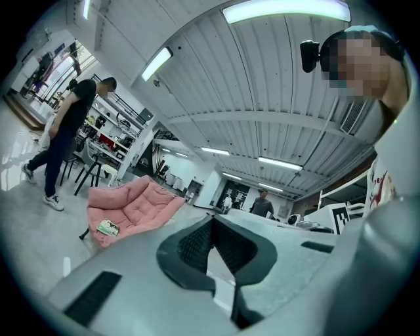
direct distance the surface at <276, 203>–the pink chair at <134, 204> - 6.0 m
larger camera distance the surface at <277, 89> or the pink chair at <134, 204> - the surface at <277, 89>
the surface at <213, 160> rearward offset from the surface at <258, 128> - 2.9 m
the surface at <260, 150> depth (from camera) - 3.0 m
